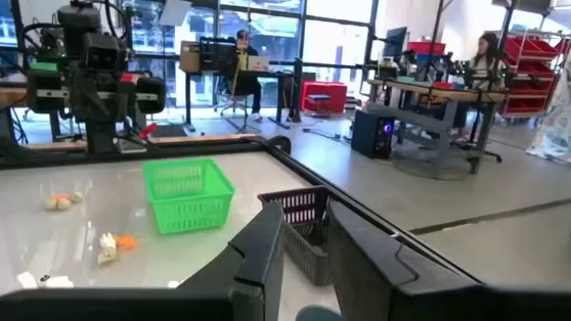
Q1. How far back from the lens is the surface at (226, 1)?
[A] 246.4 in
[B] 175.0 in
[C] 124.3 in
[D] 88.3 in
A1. C

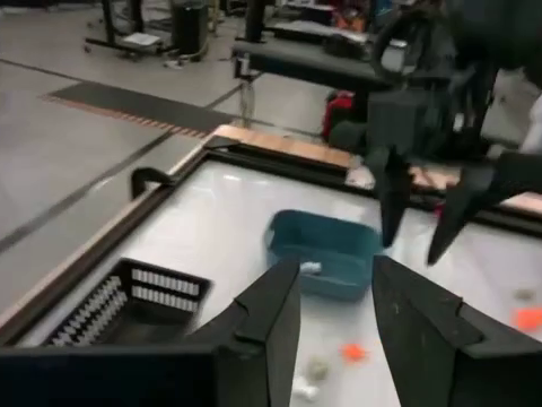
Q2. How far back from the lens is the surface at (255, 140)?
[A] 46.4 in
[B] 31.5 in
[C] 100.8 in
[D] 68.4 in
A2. B

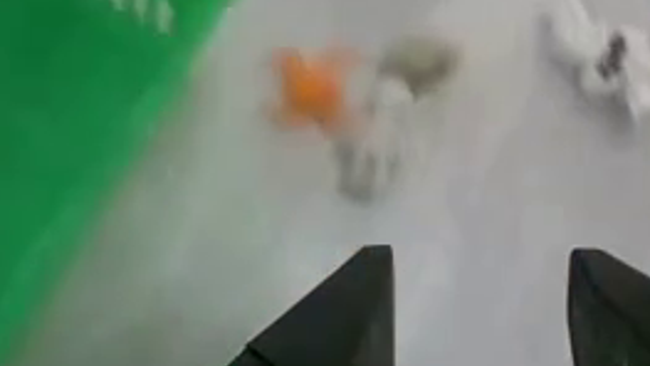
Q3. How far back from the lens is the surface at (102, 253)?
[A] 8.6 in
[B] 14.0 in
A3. A

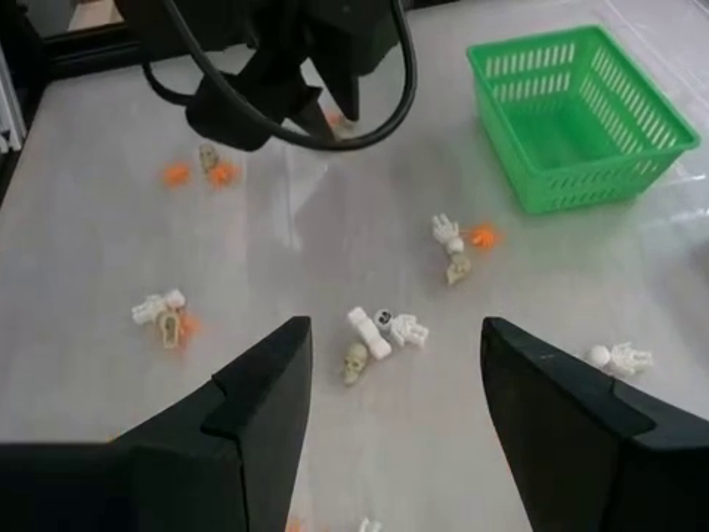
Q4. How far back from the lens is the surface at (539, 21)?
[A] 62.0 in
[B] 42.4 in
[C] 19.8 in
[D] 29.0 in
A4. C

